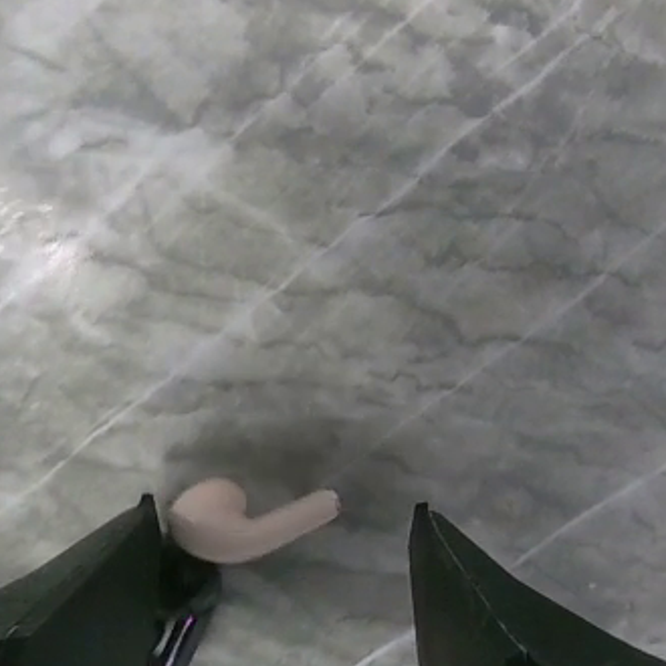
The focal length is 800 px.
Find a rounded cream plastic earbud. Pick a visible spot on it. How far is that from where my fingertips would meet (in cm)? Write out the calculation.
Where the fingertips would meet: at (280, 530), depth ~ 14.9 cm
Rounded cream plastic earbud: at (210, 527), depth ~ 14.9 cm
Ahead = object depth - fingertip depth = 14.9 - 14.9 = 0.0 cm
Right of the fingertips ~ -1.3 cm
Down from the fingertips ~ 0.0 cm
Distance = sqrt(ahead**2 + right**2 + down**2) = sqrt(0.0**2 + (-1.3)**2 + 0.0**2) = 1.3 cm
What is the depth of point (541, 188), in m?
0.130
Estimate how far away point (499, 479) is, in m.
0.153
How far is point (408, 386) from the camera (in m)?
0.145
